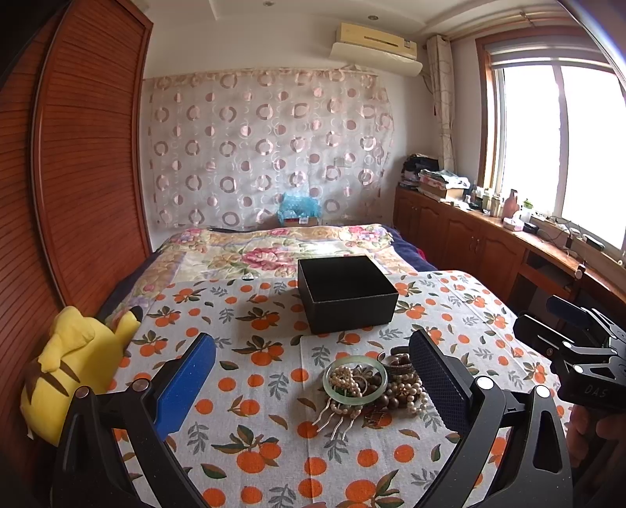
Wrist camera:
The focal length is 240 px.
(1) Is the spot at pixel (409, 395) further away from the camera than the spot at pixel (209, 149)? Write 1 for yes and 0 for no.
Solution: 0
(2) Estimate how far from the lens the spot at pixel (502, 173) is.
Solution: About 1.47 meters from the camera.
(3) Determine whether the spot at pixel (516, 221) is positioned at a distance of less than 2.2 meters from the camera. Write 1 for yes and 0 for no.
Solution: 1
(4) From where this photo was taken, how far away is the spot at pixel (460, 89)?
Solution: Approximately 1.45 meters.
